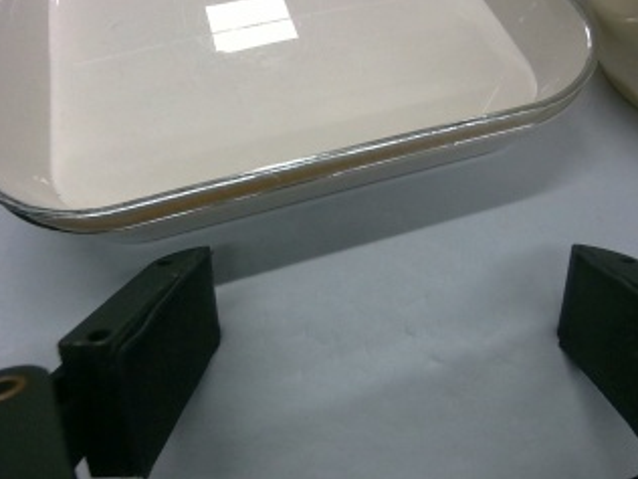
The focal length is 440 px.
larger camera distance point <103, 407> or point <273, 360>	point <273, 360>
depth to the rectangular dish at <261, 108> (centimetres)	14.6
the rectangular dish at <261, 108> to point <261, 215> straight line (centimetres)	3.9
